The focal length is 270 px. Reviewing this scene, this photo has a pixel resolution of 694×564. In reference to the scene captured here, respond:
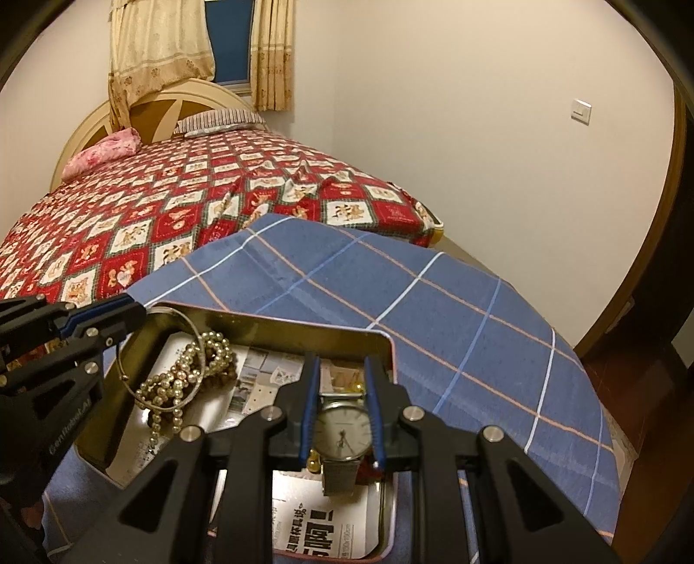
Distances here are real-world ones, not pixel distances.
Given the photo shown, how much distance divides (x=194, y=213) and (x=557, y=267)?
1.32 meters

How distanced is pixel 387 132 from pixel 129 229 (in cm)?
172.0

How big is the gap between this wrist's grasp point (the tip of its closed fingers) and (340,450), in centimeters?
4.3

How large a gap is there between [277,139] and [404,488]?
4.441 ft

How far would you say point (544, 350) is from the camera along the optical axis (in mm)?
224

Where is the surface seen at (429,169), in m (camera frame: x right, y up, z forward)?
(0.540, 0.749, 1.387)

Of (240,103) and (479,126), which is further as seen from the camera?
(240,103)

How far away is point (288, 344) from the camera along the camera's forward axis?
0.21 meters

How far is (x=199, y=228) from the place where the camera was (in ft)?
1.19

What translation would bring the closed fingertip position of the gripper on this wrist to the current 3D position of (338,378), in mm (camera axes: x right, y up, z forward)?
(-1, -29, 75)

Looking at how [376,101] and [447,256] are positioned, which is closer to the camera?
[447,256]

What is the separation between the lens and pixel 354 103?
1.72 metres

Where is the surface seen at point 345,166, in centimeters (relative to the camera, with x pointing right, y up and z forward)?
(1.9, 39.2, 74.1)

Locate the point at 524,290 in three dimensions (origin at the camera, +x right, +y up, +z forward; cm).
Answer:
(92.2, 2.8, 108.9)

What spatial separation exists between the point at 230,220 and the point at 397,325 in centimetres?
30.7

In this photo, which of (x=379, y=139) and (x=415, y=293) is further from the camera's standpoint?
(x=379, y=139)

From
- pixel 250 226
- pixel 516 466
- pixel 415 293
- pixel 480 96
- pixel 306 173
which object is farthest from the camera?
pixel 480 96

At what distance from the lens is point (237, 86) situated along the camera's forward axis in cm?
153.0

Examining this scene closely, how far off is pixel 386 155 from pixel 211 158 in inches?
50.02

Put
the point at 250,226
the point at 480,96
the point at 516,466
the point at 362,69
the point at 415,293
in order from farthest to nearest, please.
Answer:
the point at 362,69
the point at 480,96
the point at 250,226
the point at 415,293
the point at 516,466

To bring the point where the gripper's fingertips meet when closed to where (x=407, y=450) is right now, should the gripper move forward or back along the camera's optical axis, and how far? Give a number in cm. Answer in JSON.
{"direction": "back", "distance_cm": 6.6}

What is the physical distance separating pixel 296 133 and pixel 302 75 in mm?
571

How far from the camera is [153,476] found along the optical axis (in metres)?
0.04

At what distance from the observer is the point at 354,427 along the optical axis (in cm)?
9.6

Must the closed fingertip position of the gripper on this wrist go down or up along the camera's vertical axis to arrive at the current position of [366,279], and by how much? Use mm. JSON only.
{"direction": "up", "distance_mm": 55}

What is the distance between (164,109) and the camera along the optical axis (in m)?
1.30

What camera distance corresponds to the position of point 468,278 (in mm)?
312
